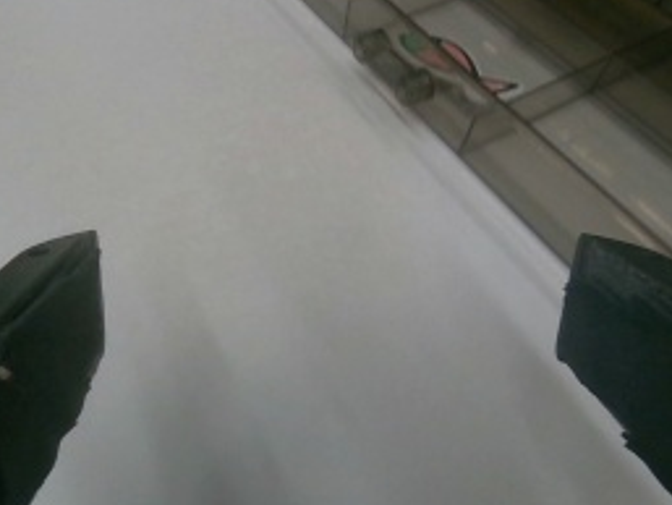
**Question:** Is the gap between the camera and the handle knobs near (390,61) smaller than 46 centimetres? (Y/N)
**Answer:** Y

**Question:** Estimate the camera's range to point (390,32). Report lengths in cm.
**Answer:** 20.0

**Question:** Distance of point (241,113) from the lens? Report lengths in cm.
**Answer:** 19.9

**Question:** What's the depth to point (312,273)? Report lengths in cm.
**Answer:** 16.7

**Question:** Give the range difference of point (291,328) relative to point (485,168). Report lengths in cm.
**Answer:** -3.7

